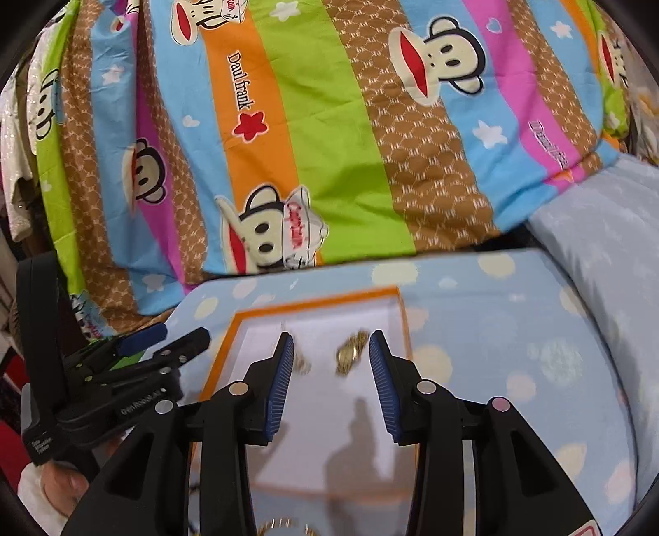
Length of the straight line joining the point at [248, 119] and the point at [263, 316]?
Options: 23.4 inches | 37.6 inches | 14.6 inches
14.6 inches
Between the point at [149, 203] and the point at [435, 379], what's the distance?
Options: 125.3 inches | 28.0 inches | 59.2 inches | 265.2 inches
28.0 inches
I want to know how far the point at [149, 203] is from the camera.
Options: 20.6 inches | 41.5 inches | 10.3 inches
20.6 inches
